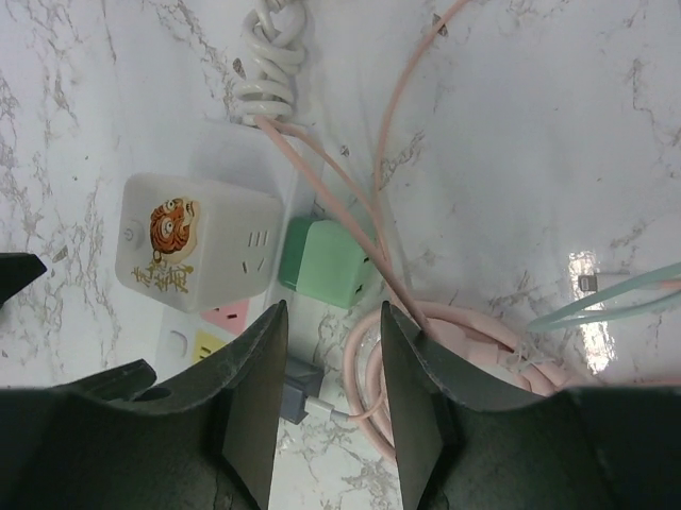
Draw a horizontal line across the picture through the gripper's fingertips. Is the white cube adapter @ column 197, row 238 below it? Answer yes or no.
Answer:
No.
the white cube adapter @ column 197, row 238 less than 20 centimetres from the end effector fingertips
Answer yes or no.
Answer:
Yes.
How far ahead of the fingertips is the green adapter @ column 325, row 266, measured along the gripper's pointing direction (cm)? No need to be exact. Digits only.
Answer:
6
